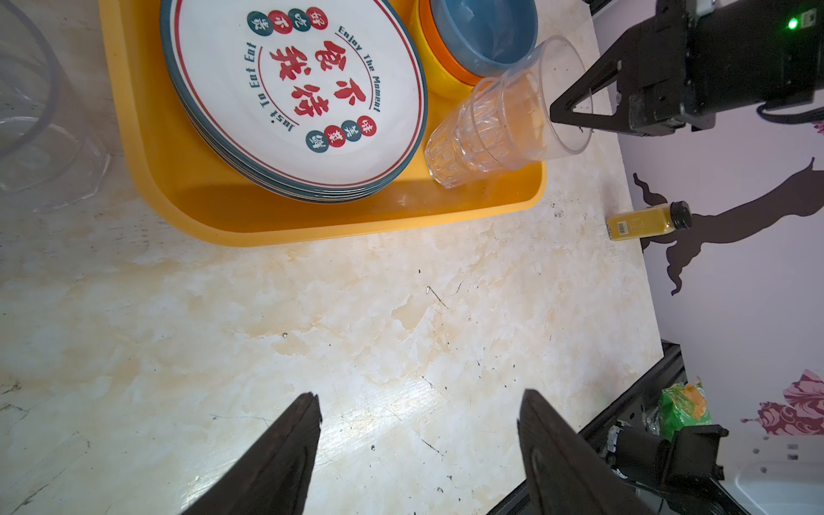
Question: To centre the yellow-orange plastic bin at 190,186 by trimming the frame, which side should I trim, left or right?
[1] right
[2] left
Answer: [1] right

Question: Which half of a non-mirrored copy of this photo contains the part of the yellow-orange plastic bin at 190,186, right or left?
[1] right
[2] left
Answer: [2] left

